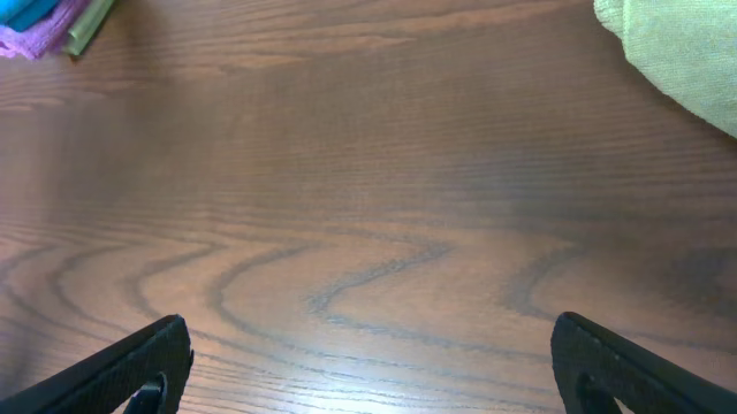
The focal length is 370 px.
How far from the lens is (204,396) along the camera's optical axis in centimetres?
28.9

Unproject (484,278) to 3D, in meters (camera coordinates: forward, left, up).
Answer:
(0.246, -0.079, -0.048)

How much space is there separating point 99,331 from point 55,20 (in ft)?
1.234

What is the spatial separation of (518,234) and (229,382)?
0.240 m

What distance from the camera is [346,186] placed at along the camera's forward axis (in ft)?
0.981

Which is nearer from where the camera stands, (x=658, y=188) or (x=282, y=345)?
(x=658, y=188)

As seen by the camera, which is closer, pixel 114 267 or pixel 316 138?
pixel 316 138

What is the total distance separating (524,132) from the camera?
0.865 ft

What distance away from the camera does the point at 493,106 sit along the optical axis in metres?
0.277

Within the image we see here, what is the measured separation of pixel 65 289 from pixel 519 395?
1.386 ft

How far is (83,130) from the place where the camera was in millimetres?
433

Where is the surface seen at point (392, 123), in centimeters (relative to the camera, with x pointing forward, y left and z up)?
(30.1, -2.2, 6.6)

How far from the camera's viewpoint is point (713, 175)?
8.64 inches

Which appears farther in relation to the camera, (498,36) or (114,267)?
(114,267)

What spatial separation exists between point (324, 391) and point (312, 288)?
2.85 inches

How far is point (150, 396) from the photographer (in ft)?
0.277

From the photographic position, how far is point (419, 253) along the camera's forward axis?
0.265 m

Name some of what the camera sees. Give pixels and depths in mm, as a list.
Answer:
- green cloth (679, 58): 226 mm
